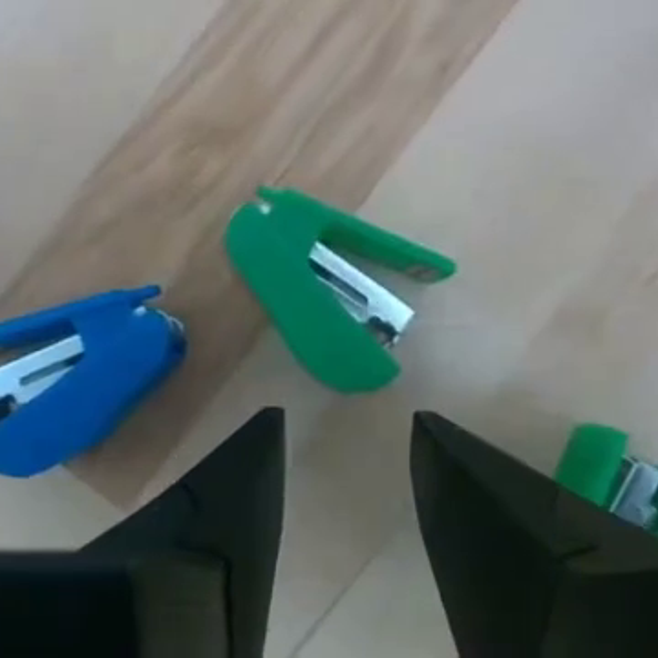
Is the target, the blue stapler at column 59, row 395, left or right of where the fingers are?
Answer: left
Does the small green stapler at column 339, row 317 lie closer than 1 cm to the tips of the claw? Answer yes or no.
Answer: No.
